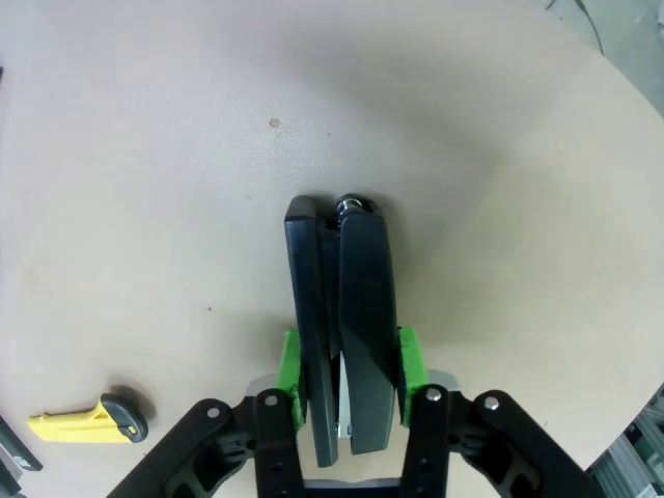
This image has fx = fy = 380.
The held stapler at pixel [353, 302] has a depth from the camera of 0.125m.
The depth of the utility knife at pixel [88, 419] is 0.184m.
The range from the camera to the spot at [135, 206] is 0.147m.
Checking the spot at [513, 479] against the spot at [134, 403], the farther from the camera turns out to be the spot at [134, 403].
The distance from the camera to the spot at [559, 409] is 0.184m.
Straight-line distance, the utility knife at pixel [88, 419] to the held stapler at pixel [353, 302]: 0.192m.
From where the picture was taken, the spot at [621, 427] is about 0.196m away.
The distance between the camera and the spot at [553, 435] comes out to 0.193m.
